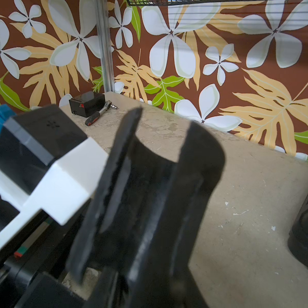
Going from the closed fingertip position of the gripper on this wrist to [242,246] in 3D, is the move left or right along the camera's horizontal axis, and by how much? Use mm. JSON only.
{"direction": "right", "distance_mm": 132}

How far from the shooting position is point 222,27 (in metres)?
0.449

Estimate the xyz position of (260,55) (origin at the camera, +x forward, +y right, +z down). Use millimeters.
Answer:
(425, 250, -218)

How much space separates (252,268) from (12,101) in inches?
29.28

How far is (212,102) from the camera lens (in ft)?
1.794

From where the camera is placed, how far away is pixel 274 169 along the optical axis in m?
0.393

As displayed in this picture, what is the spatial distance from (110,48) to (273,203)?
0.755m

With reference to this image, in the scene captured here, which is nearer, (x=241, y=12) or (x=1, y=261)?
(x=1, y=261)

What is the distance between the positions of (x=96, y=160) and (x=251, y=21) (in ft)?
1.638

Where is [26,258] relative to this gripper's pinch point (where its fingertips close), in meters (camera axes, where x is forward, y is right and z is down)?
(0.007, -0.074, 0.009)

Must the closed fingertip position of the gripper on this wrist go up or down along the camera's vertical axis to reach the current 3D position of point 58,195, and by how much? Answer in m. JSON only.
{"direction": "up", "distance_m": 0.033}

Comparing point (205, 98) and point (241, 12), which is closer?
point (241, 12)

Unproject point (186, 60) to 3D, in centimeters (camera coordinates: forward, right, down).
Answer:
(54.4, 9.9, -27.0)

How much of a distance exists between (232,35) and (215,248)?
45.7cm

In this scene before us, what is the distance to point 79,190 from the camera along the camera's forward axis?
7.2 cm

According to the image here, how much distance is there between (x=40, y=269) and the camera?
0.102 meters

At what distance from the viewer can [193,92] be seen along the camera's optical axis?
1.880ft

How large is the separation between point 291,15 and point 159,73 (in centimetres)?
36.4

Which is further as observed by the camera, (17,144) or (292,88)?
(292,88)

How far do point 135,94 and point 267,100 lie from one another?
477mm

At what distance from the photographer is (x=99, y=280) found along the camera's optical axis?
2.43 inches

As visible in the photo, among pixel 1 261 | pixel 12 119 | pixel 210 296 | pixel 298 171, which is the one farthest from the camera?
pixel 298 171

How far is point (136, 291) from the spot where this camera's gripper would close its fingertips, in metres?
0.041

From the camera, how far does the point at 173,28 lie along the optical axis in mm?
528

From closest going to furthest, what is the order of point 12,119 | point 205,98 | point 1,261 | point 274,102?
point 12,119 → point 1,261 → point 274,102 → point 205,98

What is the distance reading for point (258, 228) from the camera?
0.279m

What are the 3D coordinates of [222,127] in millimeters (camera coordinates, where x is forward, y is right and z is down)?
(557, 215, -77)
